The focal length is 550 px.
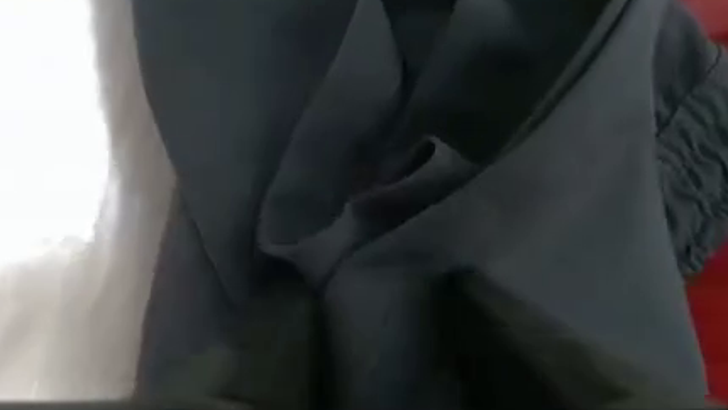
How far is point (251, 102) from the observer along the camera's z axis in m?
0.13

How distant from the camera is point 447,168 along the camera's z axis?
116mm

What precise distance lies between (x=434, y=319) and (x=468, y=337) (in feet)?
0.04

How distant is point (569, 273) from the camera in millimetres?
125

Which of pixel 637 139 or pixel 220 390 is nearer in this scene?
pixel 220 390

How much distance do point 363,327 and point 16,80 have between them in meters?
0.10

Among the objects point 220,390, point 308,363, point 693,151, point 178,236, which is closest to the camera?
point 220,390

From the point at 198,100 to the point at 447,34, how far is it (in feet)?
0.20

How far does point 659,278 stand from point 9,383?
0.500ft

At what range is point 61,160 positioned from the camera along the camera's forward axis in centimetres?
12.5

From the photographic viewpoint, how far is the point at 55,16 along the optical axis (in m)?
0.12

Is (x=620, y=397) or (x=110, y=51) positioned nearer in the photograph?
(x=620, y=397)

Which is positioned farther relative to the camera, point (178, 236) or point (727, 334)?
point (727, 334)

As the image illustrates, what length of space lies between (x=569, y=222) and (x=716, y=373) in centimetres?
15.8

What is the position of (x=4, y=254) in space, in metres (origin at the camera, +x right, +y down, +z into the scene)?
(-0.081, 0.011, 0.117)

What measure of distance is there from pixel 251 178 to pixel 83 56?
53 mm

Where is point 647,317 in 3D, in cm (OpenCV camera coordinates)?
(6.5, 2.6, 13.1)

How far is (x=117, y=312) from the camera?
0.13 m

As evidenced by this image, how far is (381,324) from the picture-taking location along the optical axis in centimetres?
10.0

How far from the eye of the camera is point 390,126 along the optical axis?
0.13 metres

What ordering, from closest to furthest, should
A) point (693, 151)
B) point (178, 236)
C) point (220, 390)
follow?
point (220, 390)
point (178, 236)
point (693, 151)

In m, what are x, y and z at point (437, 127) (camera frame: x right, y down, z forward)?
(0.017, -0.018, 0.133)

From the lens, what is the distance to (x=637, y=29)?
0.13m
